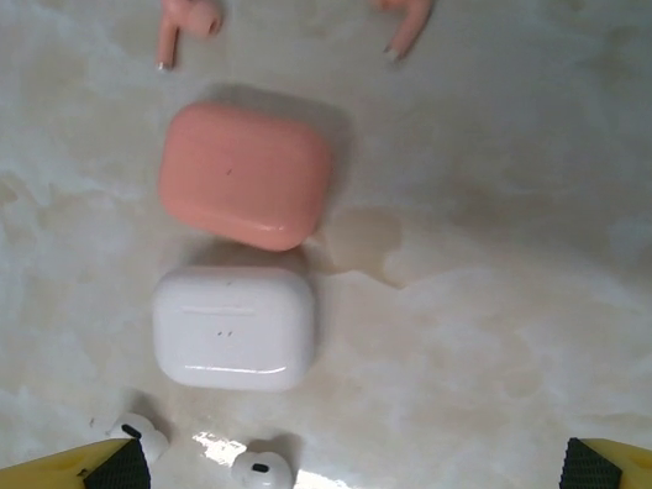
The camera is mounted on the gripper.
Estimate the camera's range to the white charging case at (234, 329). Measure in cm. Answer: Its depth is about 16.9cm.
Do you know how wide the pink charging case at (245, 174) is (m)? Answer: Something like 0.057m.
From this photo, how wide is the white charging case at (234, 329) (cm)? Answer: Something like 5.8cm.
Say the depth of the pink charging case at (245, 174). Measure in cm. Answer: It's 16.1cm away.
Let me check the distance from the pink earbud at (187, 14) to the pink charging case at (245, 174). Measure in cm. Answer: Just about 6.5cm.
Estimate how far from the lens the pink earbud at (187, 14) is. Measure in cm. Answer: Around 17.1cm.
